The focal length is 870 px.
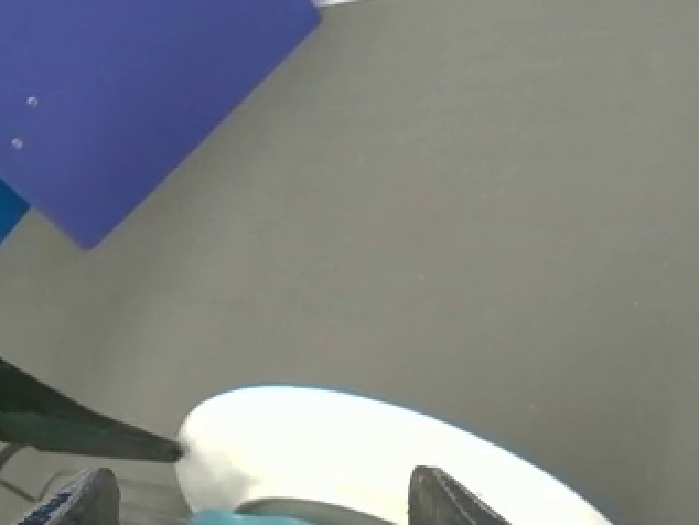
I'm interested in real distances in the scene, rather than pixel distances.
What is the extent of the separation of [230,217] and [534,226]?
0.24 m

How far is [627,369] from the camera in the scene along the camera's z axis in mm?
469

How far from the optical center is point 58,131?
0.67 metres

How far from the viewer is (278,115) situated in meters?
0.72

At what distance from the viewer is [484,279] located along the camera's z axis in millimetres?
543

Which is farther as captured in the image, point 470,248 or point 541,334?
point 470,248

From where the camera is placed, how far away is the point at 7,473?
0.63 metres

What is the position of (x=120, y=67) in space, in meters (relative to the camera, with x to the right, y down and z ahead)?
(-0.177, -0.149, 0.675)

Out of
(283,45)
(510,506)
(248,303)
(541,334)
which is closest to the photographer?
(510,506)

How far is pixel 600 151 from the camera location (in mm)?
559

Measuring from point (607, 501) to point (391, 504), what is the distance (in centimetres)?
19.6

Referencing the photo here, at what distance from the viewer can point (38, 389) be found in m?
0.29

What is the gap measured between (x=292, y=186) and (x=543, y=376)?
10.38 inches

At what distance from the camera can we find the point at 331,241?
61.7cm

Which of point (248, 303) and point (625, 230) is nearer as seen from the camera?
point (625, 230)

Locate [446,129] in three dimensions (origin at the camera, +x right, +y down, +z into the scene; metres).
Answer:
(0.067, -0.092, 0.630)

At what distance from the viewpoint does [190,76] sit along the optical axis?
71.4cm

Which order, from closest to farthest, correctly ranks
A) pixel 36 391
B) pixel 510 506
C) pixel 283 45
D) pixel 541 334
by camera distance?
pixel 510 506
pixel 36 391
pixel 541 334
pixel 283 45

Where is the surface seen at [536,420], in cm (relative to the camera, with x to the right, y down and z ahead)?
(10.2, 8.6, 47.4)

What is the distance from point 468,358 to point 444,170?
0.15 meters

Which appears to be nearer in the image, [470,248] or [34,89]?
[470,248]

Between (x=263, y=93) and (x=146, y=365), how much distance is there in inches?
10.19
